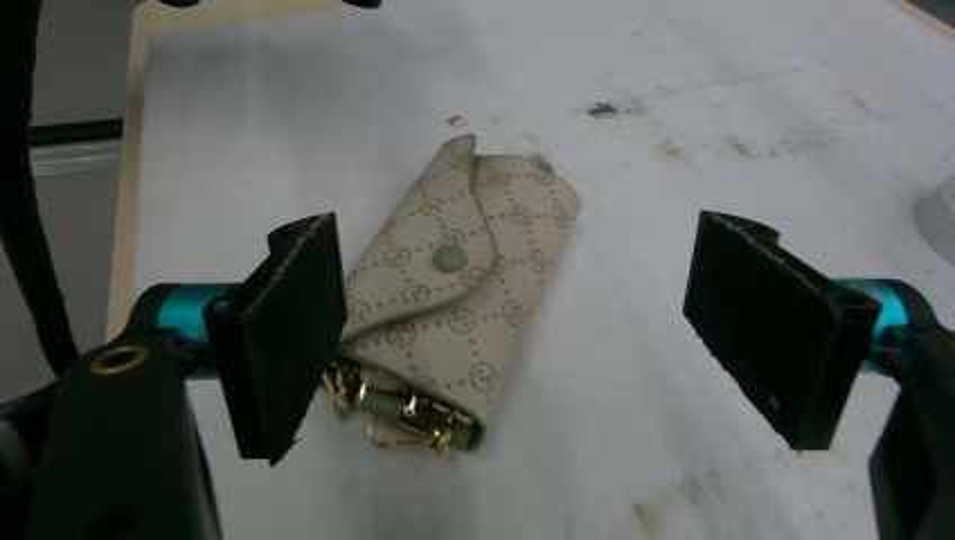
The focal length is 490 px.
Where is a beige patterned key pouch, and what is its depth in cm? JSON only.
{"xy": [447, 282], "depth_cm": 14.8}
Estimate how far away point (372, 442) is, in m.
0.149
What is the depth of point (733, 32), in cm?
32.5
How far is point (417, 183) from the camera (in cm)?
18.8
